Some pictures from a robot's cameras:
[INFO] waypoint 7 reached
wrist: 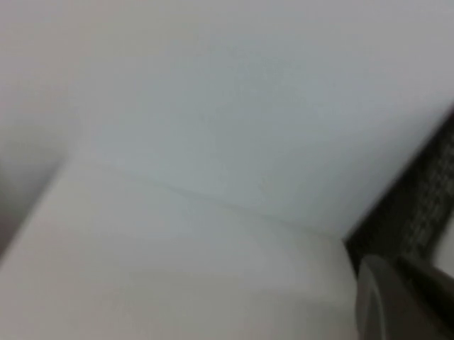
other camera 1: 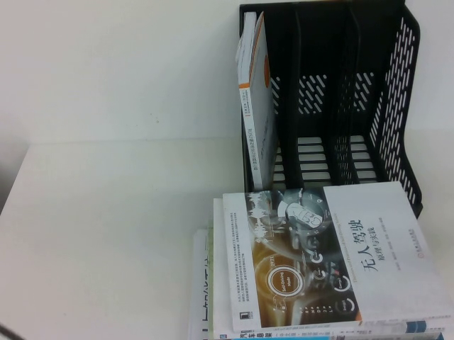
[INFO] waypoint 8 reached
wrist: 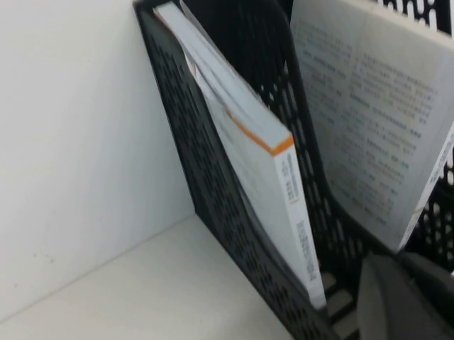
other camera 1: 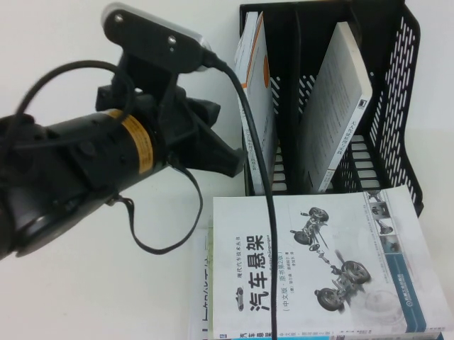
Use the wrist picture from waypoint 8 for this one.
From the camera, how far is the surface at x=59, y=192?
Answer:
~0.417 m
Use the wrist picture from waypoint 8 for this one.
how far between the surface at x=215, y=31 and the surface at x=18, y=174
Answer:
~0.217 m
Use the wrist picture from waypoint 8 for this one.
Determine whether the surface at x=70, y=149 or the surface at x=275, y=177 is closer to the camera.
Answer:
the surface at x=275, y=177
